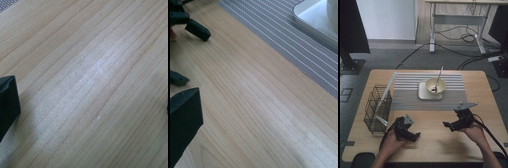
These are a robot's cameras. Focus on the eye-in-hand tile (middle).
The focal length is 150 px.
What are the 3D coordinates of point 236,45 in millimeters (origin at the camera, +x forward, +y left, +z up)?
(267, 30, 67)

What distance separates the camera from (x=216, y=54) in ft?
0.86

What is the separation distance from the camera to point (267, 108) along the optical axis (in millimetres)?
200

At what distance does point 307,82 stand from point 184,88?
7.16 inches

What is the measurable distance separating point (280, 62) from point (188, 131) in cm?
18.8

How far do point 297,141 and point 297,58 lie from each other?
124mm

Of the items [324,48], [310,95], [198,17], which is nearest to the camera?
[310,95]

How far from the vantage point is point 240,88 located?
22.1cm

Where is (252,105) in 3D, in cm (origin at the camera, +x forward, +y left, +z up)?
(20.4, 0.2, -3.0)

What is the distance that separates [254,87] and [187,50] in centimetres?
14.8

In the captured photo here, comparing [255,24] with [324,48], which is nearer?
[324,48]

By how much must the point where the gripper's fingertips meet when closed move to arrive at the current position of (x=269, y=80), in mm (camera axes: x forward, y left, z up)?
(110, -8, 13)

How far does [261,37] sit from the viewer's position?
0.27 m

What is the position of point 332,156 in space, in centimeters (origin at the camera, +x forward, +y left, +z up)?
(16.1, -8.6, -8.0)

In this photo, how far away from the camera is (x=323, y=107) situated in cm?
19.1

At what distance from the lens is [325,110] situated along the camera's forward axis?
0.621ft

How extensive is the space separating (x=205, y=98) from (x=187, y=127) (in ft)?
0.49

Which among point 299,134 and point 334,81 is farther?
point 334,81

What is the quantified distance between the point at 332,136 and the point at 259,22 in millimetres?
232

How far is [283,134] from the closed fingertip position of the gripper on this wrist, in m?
0.09

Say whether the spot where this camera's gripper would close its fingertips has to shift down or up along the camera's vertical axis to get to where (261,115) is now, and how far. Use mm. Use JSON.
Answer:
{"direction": "down", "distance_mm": 32}

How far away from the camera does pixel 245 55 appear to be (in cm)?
25.4

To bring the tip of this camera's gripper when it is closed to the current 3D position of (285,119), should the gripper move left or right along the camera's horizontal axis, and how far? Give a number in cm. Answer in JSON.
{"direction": "right", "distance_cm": 2.4}

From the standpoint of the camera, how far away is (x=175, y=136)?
64mm

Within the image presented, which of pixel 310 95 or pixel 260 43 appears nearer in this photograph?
pixel 310 95

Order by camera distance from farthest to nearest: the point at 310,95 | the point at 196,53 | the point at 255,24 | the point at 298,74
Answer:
the point at 255,24 > the point at 196,53 > the point at 298,74 > the point at 310,95

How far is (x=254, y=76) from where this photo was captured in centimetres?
22.9
